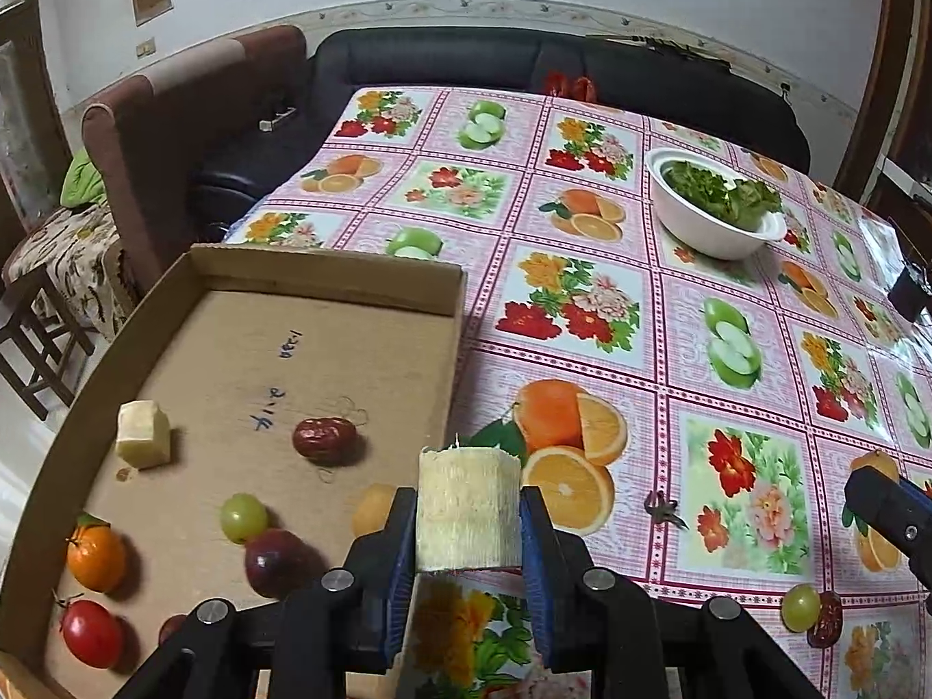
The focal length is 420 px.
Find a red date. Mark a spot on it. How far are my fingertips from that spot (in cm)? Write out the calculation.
Where the fingertips would meet: pixel (466, 501), depth ≈ 13.1 cm
Red date: pixel (324, 439), depth ≈ 18.5 cm
Ahead = object depth − fingertip depth = 18.5 − 13.1 = 5.4 cm
Right of the fingertips ≈ -6.5 cm
Down from the fingertips ≈ -1.2 cm
Total distance = √(ahead² + right² + down²) = √(5.4² + (-6.5)² + (-1.2)²) = 8.5 cm
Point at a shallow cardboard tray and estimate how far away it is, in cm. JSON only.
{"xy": [324, 283], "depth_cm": 25.6}
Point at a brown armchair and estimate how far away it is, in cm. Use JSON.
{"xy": [172, 141], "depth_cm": 85.0}
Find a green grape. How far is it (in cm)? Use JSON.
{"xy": [242, 519], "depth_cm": 15.5}
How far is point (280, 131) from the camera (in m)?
1.140
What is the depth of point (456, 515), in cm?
10.1
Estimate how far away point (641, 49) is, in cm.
100.5
